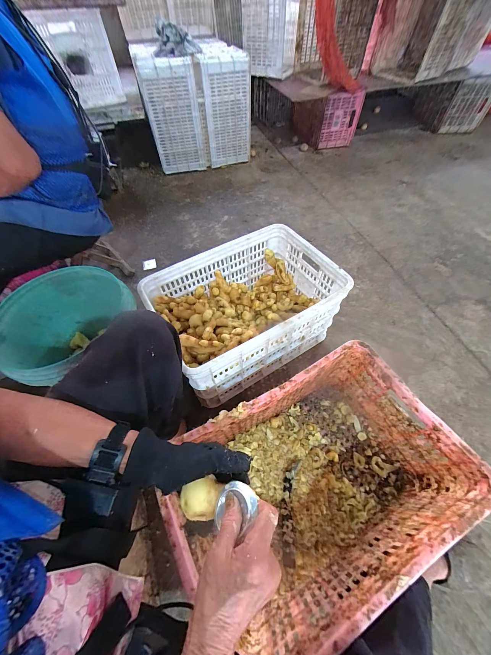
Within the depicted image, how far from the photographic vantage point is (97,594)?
27.7cm

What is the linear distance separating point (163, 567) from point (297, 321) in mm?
658

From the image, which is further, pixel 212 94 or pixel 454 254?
pixel 212 94

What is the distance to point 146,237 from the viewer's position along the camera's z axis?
1251mm

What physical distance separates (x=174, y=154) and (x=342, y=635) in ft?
6.680

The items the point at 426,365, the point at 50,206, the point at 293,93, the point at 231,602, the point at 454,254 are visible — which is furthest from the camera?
the point at 293,93

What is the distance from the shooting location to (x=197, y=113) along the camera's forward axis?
1453 mm

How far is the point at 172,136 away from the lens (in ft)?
4.859

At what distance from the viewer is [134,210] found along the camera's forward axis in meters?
1.357

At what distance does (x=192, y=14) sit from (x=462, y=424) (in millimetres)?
2975

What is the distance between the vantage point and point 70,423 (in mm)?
308

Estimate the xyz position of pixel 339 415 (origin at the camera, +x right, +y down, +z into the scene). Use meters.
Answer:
(0.285, 0.264, 0.719)

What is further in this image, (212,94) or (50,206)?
(212,94)

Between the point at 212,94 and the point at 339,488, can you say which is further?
the point at 212,94

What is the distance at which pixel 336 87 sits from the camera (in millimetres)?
1419

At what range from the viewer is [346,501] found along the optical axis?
597mm

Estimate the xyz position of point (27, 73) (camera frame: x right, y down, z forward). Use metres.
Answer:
(-0.492, -0.573, 0.539)

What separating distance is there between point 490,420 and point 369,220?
0.984m

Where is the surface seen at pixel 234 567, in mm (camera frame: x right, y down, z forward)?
(-11, 234, 233)

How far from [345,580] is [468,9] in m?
2.332

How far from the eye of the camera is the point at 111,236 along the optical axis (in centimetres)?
124.4

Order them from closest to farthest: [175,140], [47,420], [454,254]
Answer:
[47,420] → [454,254] → [175,140]

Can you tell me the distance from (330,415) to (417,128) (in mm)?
2313
